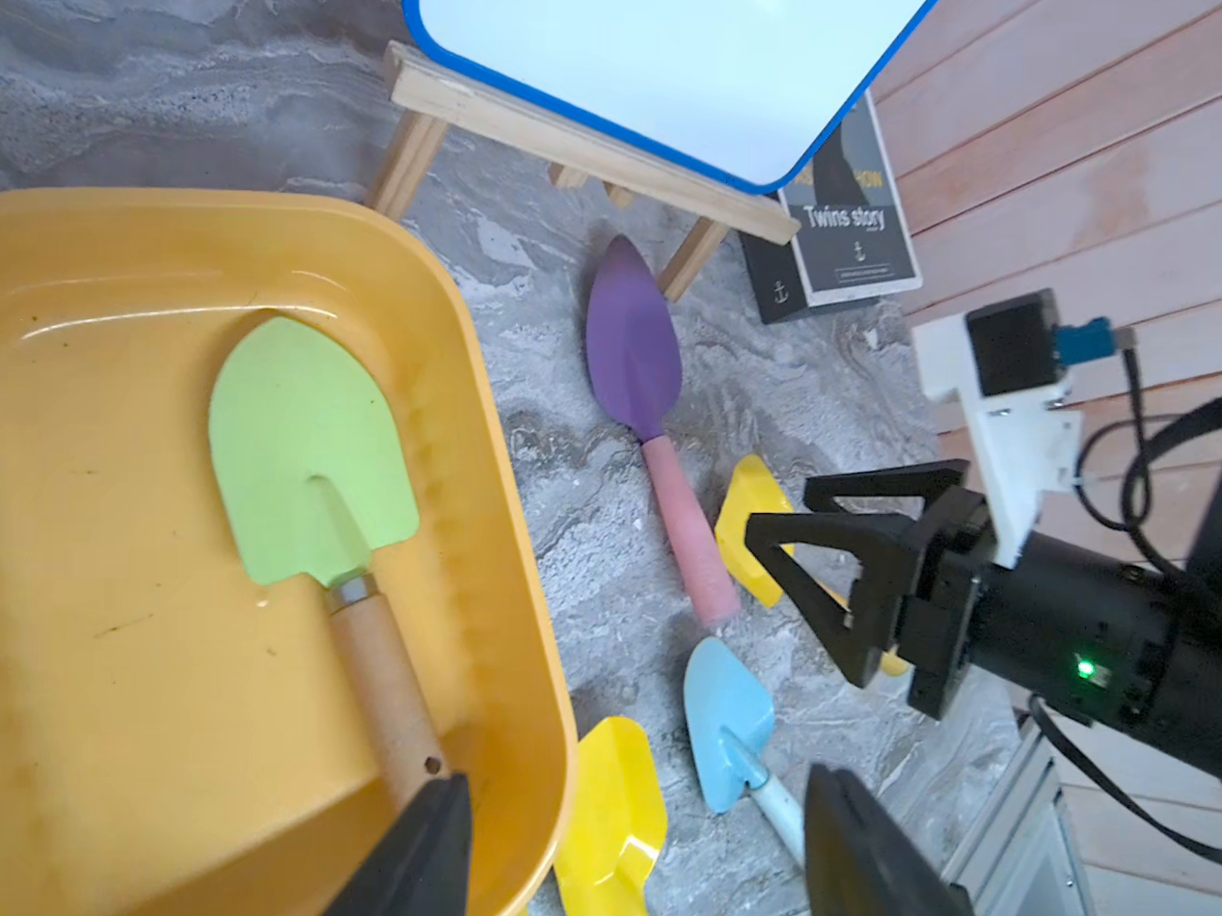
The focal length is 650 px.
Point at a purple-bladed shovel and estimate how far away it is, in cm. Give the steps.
Location: (632, 350)
Edge pixels: (607, 248), (690, 599)
Span in the image = sqrt((690 - 607)^2 + (599 - 248)^2) = 361 px
Physical span ≈ 19.1 cm
Depth = focal length * physical span / span in the image = 650 * 19.1 / 361 = 34.4 cm
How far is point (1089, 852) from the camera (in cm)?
64.1
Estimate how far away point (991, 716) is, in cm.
58.8
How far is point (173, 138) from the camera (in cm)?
25.5
